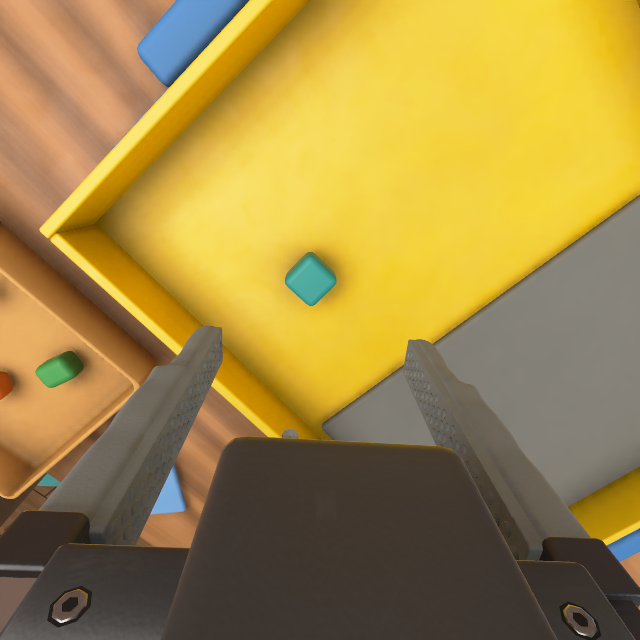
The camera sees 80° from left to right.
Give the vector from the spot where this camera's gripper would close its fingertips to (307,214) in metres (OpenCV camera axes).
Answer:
(-0.007, -0.091, 0.110)

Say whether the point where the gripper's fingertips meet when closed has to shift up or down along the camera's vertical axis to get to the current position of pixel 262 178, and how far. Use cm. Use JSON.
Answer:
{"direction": "up", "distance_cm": 11.4}

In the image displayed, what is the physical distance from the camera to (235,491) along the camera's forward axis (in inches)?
1.57

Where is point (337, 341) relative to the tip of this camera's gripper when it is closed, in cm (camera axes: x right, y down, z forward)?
(1.7, 0.5, 14.8)

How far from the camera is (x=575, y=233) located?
0.290m

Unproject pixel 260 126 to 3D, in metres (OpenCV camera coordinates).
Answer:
(-0.040, -0.131, 0.257)

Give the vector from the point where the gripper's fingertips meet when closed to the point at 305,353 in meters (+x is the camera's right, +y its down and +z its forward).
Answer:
(-0.010, 0.015, 0.151)

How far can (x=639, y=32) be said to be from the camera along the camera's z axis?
24.4cm

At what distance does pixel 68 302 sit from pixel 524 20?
373mm

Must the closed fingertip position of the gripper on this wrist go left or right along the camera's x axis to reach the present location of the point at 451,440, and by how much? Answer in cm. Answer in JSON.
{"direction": "right", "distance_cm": 4.2}

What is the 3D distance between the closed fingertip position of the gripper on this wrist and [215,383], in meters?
0.132

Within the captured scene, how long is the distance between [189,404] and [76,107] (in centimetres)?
26.7

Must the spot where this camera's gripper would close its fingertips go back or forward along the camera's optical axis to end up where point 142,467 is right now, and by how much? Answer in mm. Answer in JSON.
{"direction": "back", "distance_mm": 82}

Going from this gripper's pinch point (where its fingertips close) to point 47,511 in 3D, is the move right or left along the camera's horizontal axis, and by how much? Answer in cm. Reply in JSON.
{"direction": "left", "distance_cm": 4.8}

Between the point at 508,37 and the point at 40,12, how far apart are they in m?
0.305

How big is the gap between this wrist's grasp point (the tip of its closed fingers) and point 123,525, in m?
0.102

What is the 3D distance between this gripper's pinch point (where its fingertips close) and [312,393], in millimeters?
173

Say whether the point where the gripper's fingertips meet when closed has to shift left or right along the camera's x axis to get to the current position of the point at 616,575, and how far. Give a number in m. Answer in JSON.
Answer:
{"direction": "right", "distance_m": 0.055}

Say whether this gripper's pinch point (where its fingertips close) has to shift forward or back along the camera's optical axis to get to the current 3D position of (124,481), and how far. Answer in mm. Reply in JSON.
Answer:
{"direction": "back", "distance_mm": 87}

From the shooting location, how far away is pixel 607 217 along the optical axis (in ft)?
0.938
